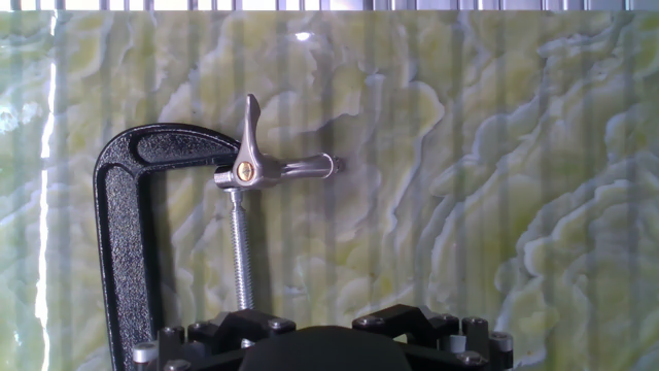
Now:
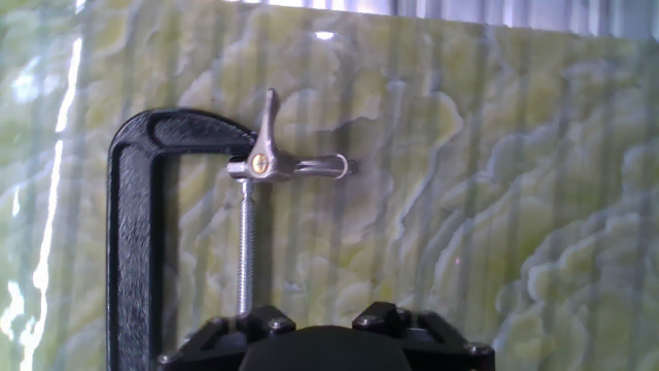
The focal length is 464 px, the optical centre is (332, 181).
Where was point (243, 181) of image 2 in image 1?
[231, 191]
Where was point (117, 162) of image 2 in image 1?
[103, 184]
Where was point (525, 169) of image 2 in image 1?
[510, 148]
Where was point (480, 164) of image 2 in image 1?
[465, 148]
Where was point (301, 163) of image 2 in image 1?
[287, 166]
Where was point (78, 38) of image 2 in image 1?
[52, 63]
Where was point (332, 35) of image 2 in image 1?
[308, 35]
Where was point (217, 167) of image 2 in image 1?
[204, 179]
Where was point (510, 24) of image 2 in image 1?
[482, 7]
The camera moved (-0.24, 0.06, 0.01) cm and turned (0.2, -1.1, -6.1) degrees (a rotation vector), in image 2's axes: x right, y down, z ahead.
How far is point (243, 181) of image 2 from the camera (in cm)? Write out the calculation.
In image 1: (231, 191)
Lens distortion: small
Corrected for the turn = (231, 191) rotated by (-0.2, 1.1, 6.1) degrees = (240, 182)
Shift in x = 240 − 243 = -3 px, too small to triangulate
Depth ≈ 40.7 cm
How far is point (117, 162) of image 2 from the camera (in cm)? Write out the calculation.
In image 1: (103, 184)
Lens distortion: small
Corrected for the turn = (103, 184) rotated by (-0.2, 1.1, 6.1) degrees = (115, 162)
Shift in x = 115 − 117 = -2 px, too small to triangulate
Depth ≈ 41.2 cm
